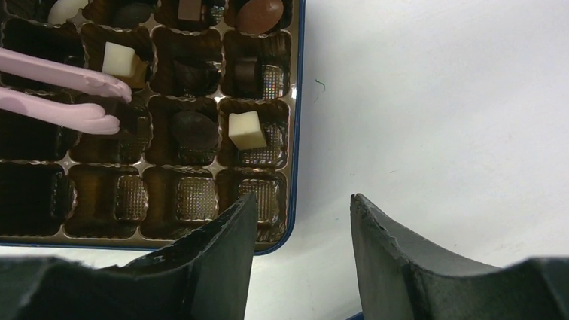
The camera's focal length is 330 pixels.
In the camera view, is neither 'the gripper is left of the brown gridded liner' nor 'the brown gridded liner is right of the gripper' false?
no
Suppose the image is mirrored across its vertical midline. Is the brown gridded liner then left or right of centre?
right
